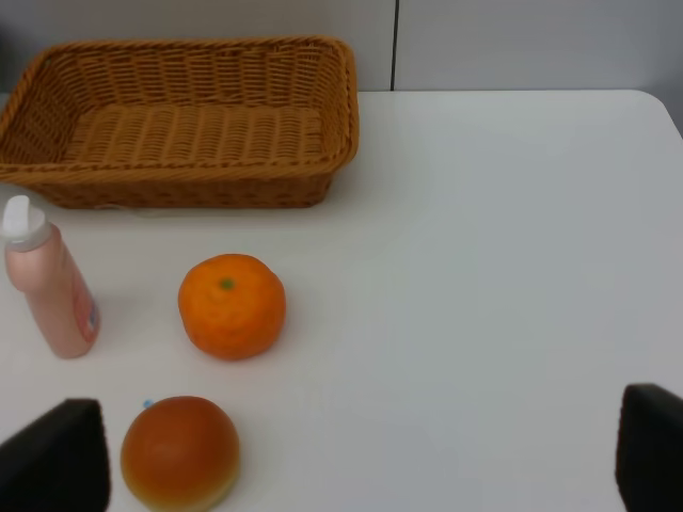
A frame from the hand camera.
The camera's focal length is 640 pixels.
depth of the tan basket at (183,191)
511 mm

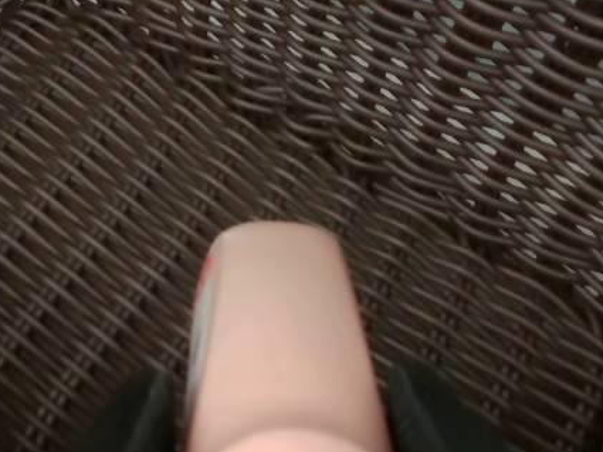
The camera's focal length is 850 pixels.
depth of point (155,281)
260 mm

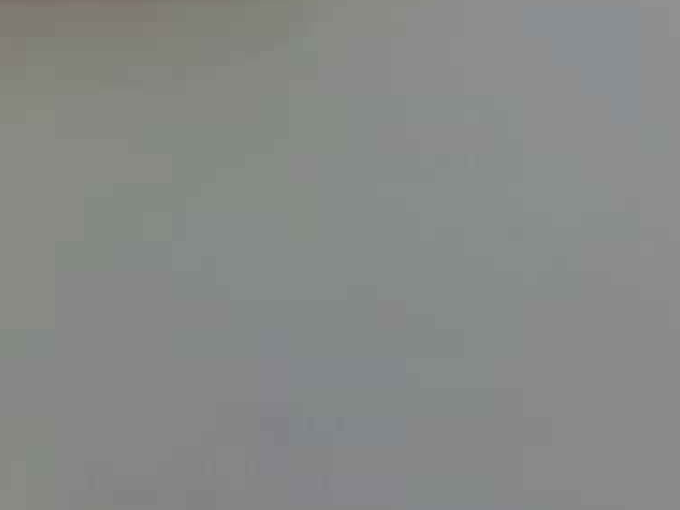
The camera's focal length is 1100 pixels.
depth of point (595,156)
439 mm

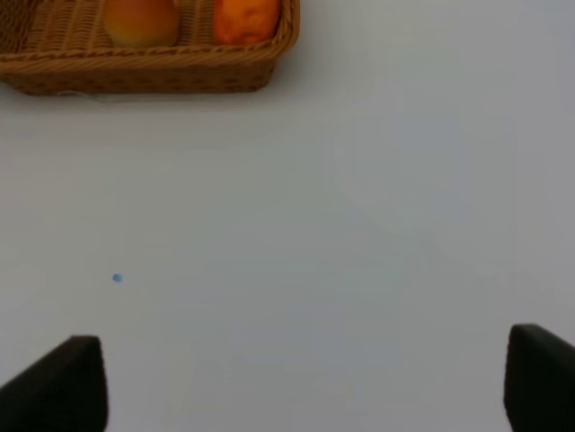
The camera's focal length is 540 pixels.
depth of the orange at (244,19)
443 mm

